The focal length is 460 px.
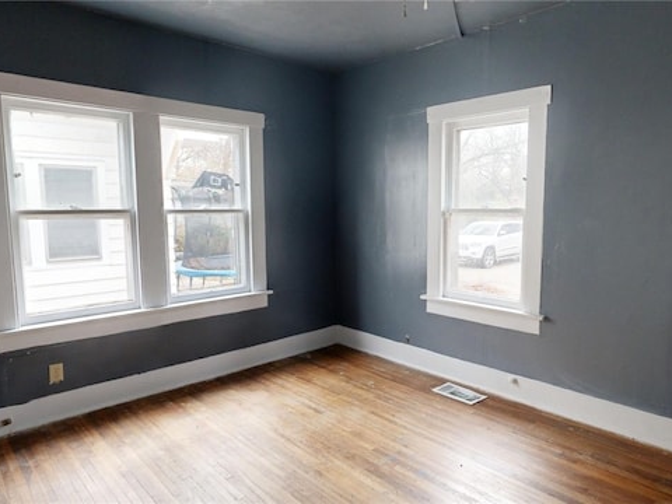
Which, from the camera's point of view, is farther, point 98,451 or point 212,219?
point 212,219

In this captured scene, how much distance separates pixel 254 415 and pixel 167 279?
1242mm

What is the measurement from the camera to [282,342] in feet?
14.3

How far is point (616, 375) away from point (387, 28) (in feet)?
9.35

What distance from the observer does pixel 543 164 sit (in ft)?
9.76

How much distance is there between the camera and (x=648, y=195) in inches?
99.8

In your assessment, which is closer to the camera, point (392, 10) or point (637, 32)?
point (637, 32)

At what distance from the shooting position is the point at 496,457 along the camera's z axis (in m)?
2.53

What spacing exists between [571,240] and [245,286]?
8.82ft

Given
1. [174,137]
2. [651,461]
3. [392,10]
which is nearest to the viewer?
[651,461]

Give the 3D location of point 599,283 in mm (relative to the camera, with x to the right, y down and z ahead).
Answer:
(1676, 200, 2775)

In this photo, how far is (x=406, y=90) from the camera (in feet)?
12.7

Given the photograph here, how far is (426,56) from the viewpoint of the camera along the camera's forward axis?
3687mm

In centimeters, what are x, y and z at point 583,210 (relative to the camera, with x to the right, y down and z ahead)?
(159, -27, 282)

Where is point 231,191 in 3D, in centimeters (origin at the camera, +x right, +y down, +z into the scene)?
(-88, -52, 401)

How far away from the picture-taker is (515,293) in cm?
327

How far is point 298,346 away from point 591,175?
295cm

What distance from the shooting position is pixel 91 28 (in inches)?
125

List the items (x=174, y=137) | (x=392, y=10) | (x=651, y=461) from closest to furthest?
(x=651, y=461) → (x=392, y=10) → (x=174, y=137)

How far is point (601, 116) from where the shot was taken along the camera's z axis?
2.70 metres

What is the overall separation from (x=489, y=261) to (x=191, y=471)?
8.00 ft

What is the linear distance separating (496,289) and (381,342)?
4.35 feet

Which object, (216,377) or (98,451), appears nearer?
(98,451)
